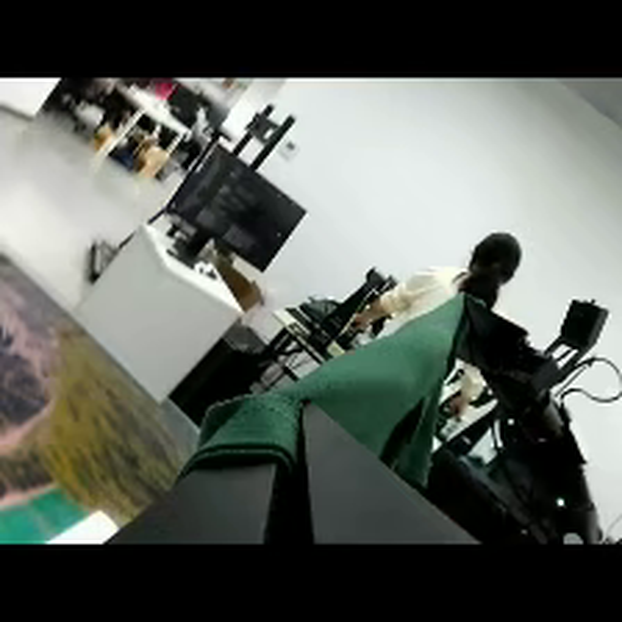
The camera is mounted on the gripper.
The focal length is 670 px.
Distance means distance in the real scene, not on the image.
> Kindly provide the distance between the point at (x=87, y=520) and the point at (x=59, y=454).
0.131 metres.
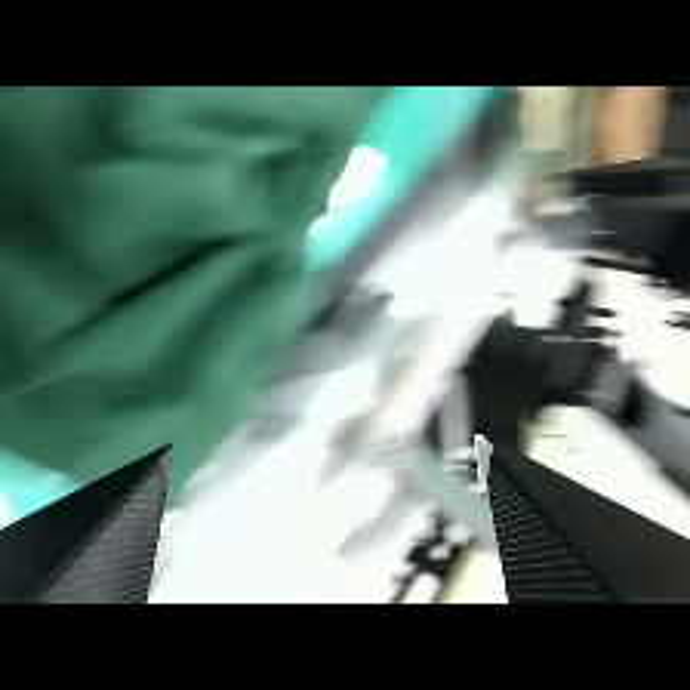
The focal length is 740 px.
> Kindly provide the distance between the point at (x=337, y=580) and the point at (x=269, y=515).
0.146 metres.
